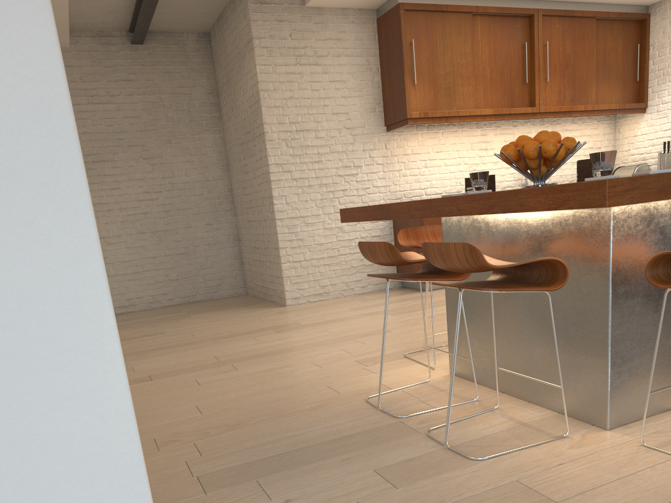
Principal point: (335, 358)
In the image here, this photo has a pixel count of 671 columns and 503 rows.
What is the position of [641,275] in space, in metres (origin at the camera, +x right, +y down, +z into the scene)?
(1.12, -0.30, 2.08)

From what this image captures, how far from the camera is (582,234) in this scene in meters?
2.09

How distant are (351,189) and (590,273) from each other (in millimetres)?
4210

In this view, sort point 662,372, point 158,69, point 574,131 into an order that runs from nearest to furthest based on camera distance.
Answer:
point 662,372 → point 158,69 → point 574,131

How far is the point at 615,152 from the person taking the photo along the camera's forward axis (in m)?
2.01

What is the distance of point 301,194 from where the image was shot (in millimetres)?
5762

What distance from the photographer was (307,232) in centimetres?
586

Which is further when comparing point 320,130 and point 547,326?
point 320,130

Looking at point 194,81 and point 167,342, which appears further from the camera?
point 194,81

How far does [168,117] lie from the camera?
6.55m

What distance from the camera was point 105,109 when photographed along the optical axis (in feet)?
20.6

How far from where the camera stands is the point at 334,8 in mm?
5550

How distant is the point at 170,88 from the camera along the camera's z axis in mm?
6506

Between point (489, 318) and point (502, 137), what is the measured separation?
474 cm

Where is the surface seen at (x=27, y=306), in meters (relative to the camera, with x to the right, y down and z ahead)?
(-0.62, -0.10, 1.15)

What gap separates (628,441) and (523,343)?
62cm

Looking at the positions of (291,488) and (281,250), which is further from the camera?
(281,250)

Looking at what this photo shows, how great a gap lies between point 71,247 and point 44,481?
1.64ft

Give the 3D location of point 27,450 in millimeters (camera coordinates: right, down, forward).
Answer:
(-649, 195, 1203)

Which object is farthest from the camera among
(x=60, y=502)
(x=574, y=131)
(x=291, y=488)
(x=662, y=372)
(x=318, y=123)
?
(x=574, y=131)

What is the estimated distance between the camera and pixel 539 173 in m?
2.38

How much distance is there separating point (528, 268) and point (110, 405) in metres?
1.56

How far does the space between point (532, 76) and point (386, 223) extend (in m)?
2.21
